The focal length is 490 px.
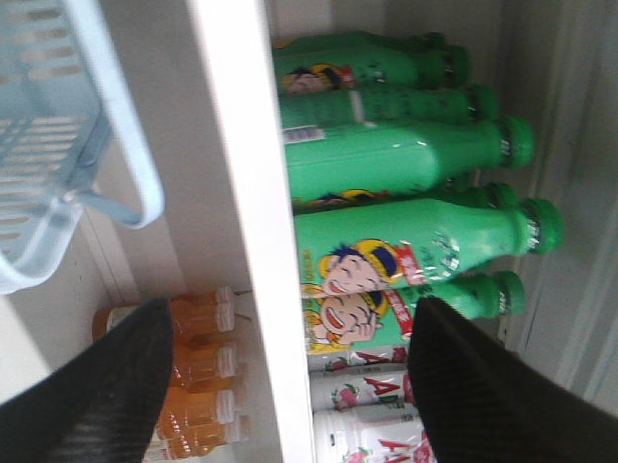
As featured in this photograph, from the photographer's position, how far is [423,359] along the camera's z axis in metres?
0.113

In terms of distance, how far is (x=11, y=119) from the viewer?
41.7 cm

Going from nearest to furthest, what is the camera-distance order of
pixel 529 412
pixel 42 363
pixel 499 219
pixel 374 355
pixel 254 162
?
1. pixel 529 412
2. pixel 254 162
3. pixel 499 219
4. pixel 42 363
5. pixel 374 355

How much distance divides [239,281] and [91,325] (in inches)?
8.95

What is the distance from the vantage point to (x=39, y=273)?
0.289 metres

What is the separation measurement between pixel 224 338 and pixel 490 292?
0.404 meters

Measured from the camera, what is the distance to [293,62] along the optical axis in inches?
18.56

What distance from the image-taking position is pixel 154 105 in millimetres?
609

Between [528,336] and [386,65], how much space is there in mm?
303

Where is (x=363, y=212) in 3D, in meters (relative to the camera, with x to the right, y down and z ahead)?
(0.039, -0.014, 0.359)

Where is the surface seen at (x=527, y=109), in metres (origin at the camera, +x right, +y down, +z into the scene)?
(0.208, -0.117, 0.475)

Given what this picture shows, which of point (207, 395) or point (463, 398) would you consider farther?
point (207, 395)

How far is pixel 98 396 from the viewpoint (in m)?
0.075

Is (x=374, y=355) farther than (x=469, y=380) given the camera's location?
Yes

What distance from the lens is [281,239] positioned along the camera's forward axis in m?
0.221

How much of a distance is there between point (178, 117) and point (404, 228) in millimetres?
382

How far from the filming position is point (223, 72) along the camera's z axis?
0.524ft

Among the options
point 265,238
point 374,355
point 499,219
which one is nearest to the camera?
point 265,238

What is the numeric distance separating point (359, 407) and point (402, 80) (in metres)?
0.419

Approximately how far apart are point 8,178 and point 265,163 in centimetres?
24.7

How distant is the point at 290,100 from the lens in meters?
0.420

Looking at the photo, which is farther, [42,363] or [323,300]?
[42,363]

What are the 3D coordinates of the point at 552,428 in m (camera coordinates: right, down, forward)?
(0.033, 0.027, 0.070)
